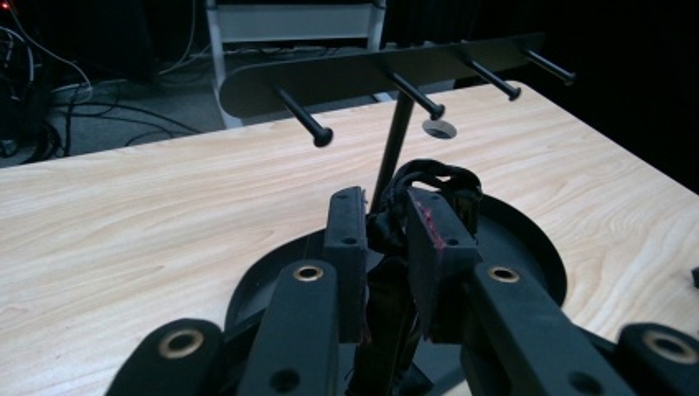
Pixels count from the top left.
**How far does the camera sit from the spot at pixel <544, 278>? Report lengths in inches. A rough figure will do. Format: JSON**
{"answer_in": 13}

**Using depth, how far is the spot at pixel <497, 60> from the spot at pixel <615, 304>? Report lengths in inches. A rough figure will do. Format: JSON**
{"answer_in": 10}

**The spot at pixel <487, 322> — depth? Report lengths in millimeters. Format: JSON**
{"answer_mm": 63}

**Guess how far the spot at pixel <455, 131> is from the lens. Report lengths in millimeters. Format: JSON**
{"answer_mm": 503}

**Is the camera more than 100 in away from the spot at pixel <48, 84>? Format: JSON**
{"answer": false}

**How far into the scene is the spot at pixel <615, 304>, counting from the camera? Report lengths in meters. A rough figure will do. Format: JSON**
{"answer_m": 0.33}

